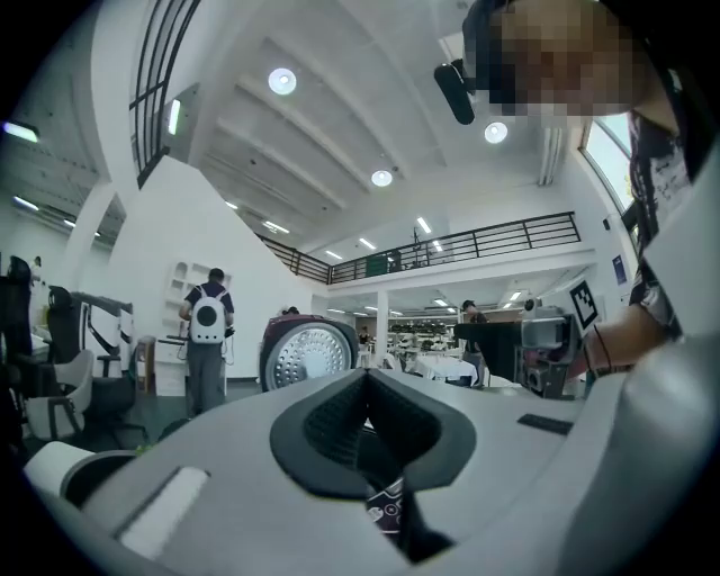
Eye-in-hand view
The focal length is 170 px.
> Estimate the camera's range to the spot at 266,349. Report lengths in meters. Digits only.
0.324
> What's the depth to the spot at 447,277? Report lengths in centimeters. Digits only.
386.4
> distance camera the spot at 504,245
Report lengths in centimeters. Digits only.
332.8
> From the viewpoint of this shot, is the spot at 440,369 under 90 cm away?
Nope.
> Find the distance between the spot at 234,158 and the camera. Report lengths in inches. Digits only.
156.1
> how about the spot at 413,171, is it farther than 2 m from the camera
Yep.
